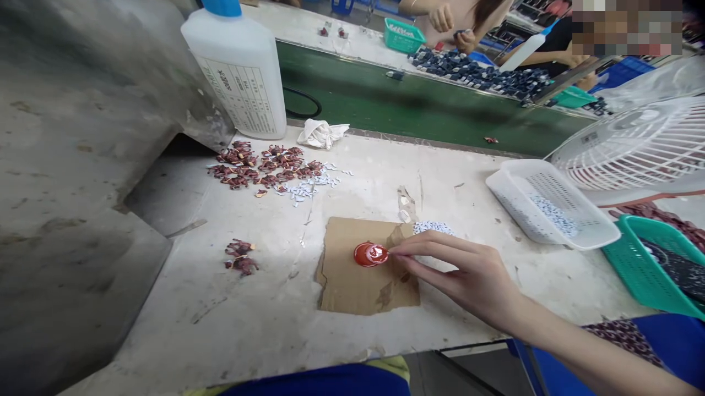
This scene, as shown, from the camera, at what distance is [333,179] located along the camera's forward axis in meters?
0.27

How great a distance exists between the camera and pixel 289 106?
33.0cm

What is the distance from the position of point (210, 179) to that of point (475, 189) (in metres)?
0.45

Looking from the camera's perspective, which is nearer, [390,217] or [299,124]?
[390,217]

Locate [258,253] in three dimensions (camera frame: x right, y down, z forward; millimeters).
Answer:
(-105, 84, 199)

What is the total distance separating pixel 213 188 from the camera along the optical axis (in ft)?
0.73

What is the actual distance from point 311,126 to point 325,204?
0.539 feet

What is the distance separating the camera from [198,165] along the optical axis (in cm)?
23.3

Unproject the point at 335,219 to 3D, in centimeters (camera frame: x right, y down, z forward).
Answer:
(-1.8, 3.9, 24.2)

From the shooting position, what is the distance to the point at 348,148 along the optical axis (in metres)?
0.31

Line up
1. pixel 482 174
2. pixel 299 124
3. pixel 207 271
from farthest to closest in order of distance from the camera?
1. pixel 482 174
2. pixel 299 124
3. pixel 207 271

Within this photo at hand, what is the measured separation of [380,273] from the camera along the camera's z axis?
0.706ft

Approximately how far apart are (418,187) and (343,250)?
19.7 cm

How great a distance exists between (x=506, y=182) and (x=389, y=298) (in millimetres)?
329

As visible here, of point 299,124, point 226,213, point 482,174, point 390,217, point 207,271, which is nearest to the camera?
point 207,271

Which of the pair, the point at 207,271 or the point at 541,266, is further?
the point at 541,266

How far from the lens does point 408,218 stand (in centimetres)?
27.1

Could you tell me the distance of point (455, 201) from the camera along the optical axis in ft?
1.02

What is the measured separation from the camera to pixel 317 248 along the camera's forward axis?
0.22 meters

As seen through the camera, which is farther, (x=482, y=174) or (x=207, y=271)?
(x=482, y=174)

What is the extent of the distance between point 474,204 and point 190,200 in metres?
0.45

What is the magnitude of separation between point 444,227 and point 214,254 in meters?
0.31

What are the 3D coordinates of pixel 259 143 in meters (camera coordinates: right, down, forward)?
(-0.140, -0.115, 0.269)
